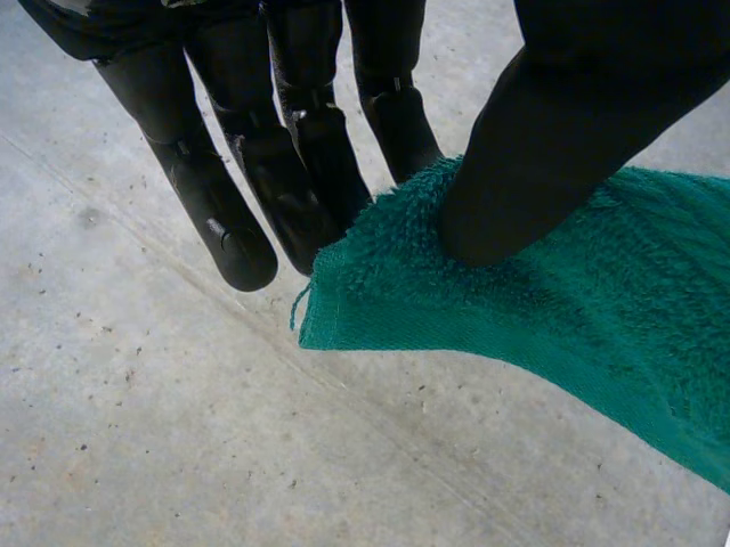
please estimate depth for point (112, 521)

roughly 56.1 cm

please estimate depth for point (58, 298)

roughly 69.8 cm

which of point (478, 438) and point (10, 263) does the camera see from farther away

point (10, 263)

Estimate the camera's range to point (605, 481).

roughly 60.6 cm

